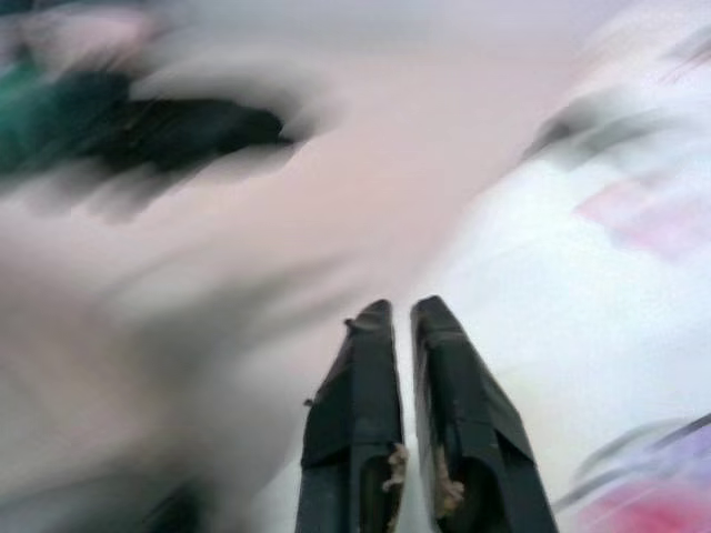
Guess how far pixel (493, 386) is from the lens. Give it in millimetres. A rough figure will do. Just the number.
75

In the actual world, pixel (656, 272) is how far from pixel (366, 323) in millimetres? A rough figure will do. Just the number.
159

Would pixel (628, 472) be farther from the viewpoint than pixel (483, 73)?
Nope

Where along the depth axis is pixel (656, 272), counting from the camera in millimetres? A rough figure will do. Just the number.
188

